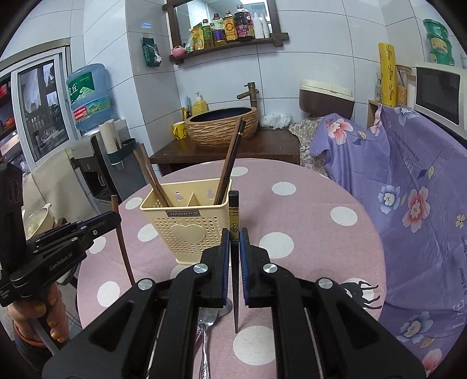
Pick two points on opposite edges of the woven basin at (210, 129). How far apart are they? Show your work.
True span ≈ 34.1 cm
Edge pixels: (187, 132), (257, 123)
Apparent span = √((257 − 187)² + (132 − 123)²) = 71 px
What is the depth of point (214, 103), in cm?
109.3
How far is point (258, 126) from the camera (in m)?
1.03
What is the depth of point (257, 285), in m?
0.07
